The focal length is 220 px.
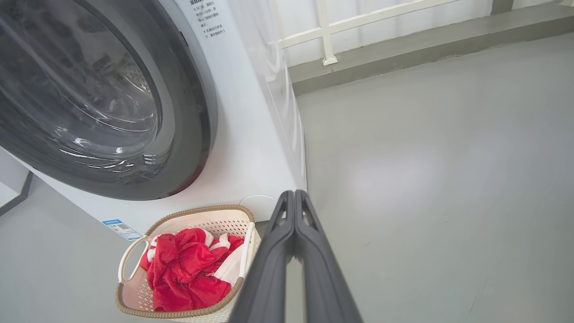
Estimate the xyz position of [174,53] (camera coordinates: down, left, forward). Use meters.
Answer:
(-0.136, 0.145, 0.280)

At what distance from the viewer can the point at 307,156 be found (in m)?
0.79

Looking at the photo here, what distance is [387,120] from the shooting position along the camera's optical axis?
2.657ft

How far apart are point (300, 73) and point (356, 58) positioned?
0.975ft

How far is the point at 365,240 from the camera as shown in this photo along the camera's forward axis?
1.642 ft

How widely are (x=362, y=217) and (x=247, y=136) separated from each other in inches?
13.80

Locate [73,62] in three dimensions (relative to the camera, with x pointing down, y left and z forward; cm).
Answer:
(-17.4, 38.4, 37.5)

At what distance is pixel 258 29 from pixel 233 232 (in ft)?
1.54

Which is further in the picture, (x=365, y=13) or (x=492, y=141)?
(x=365, y=13)

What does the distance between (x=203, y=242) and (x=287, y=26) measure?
1.10m

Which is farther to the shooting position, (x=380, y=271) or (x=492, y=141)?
(x=492, y=141)

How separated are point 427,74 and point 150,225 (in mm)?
1236

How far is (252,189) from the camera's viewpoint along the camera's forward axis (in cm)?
52.2

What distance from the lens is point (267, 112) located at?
389 millimetres

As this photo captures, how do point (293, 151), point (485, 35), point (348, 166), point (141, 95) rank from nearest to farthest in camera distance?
point (141, 95) < point (293, 151) < point (348, 166) < point (485, 35)

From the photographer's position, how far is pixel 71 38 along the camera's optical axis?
334 millimetres

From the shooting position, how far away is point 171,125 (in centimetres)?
37.6

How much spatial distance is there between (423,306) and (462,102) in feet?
2.32

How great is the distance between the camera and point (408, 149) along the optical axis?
2.210 feet

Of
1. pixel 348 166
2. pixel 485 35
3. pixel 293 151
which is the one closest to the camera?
pixel 293 151

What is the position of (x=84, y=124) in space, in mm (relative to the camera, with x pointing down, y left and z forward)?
(-75, 452, 472)

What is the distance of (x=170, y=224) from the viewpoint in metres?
0.56

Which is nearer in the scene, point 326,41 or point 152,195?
point 152,195
